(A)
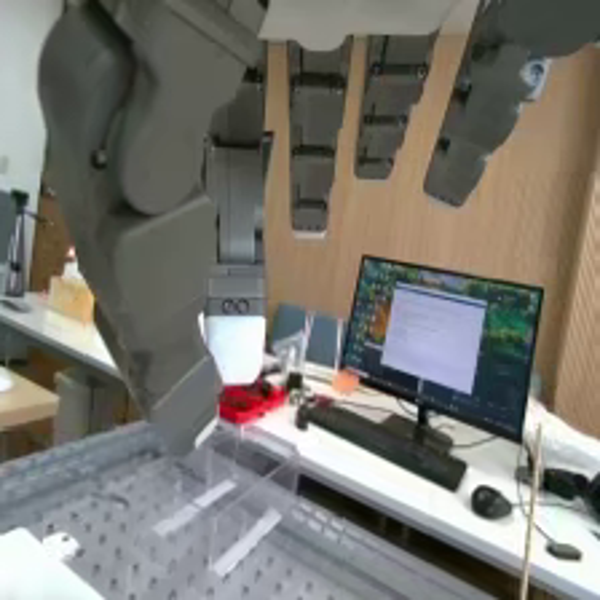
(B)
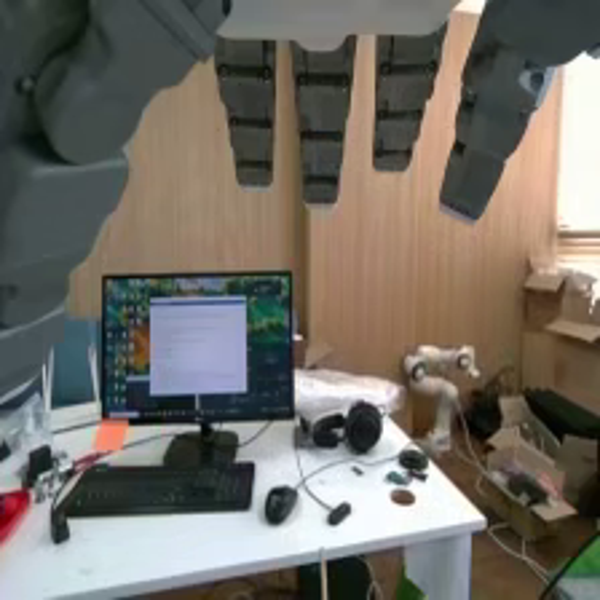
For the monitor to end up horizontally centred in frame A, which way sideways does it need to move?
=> left
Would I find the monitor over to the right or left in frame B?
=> left
